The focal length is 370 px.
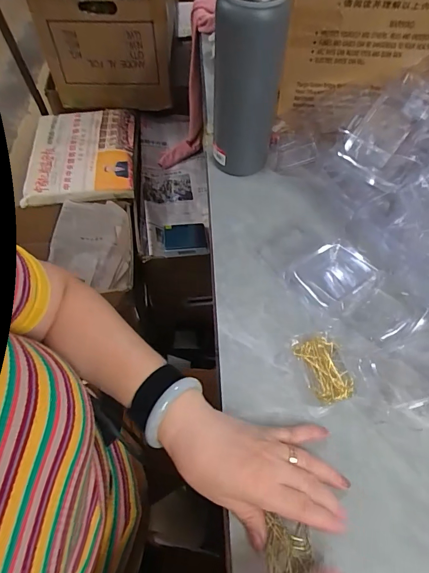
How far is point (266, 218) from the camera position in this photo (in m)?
0.524

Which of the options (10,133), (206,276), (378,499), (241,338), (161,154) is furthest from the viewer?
(10,133)

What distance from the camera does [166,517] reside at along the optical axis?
86.4 cm

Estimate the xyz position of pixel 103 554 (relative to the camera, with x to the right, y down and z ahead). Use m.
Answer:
(-0.112, 0.269, 0.378)

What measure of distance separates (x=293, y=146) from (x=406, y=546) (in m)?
0.455

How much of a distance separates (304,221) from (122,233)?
70.6cm

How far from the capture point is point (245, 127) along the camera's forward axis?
1.737ft

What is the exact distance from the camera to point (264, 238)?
501mm

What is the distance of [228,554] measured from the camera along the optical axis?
0.315 metres

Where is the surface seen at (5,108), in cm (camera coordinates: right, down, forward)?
(-112.9, -95.6, 201.9)

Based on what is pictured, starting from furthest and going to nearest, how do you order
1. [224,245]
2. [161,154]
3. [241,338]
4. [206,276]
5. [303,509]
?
[161,154] > [206,276] > [224,245] > [241,338] > [303,509]

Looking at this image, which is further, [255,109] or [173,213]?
[173,213]

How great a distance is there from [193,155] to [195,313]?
47.6 cm

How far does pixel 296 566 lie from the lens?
12.23 inches

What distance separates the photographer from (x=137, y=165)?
1065 mm

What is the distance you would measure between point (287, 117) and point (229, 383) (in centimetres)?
42.6

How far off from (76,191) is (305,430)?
840 millimetres

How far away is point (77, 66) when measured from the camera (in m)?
1.053

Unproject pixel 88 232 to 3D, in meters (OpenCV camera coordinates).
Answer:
(-0.359, -0.154, 1.066)

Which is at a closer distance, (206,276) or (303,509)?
(303,509)

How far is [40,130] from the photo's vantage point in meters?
1.082

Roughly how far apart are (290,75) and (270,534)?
0.559m

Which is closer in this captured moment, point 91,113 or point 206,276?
point 206,276
